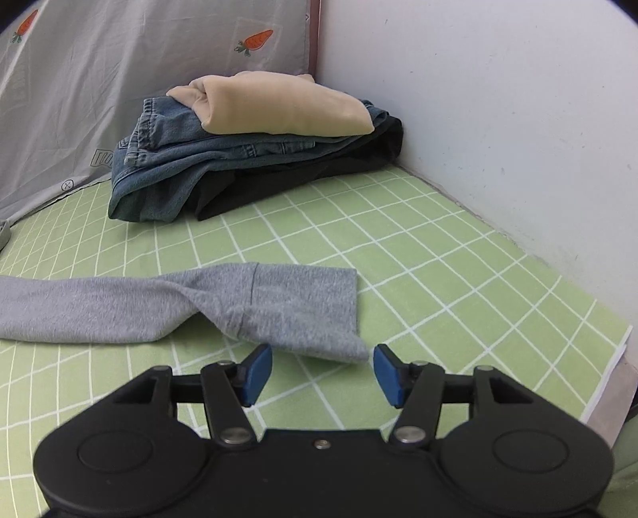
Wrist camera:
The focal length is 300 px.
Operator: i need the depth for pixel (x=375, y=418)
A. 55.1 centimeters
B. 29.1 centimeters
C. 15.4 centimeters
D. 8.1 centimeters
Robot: C
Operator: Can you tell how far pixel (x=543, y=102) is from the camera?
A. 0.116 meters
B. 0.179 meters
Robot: B
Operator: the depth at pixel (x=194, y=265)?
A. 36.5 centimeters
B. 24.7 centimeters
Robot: B
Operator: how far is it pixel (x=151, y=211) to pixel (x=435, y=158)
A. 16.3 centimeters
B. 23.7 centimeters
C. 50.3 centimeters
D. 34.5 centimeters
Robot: D
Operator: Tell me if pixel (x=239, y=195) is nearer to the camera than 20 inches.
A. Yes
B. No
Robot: A
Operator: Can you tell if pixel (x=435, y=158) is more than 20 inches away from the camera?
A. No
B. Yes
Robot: A
